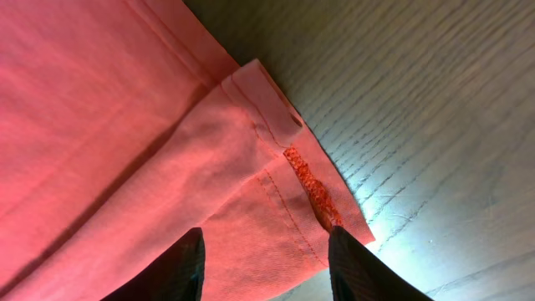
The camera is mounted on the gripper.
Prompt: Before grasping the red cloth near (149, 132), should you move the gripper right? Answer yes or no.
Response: No

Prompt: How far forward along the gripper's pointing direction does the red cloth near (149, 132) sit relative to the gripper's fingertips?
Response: 2.2 in forward.

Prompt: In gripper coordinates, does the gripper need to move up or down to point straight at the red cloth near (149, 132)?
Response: Up.

